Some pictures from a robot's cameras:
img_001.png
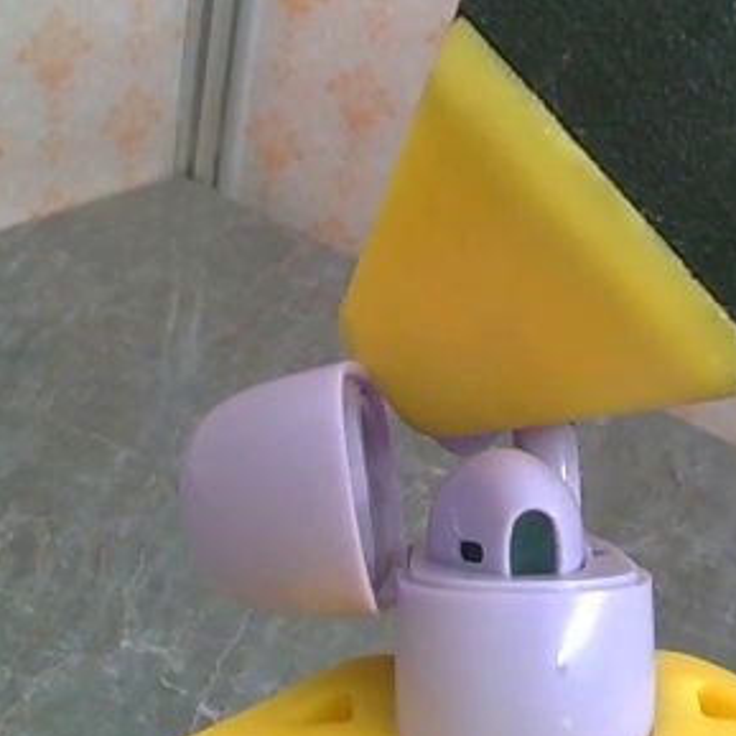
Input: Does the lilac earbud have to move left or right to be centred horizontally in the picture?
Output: Left
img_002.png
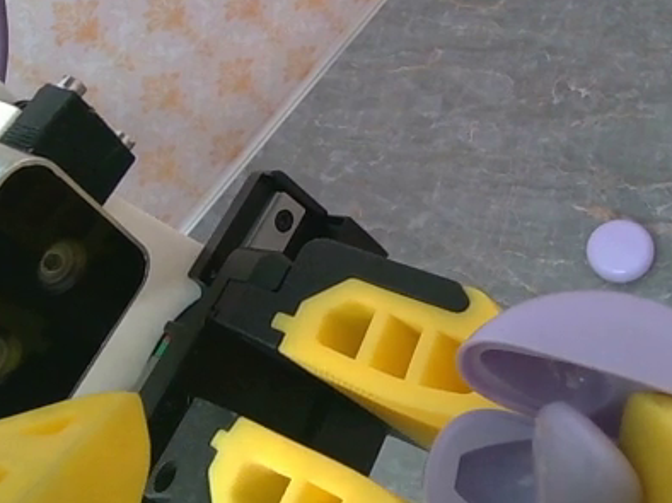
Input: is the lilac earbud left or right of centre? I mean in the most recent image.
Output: Right
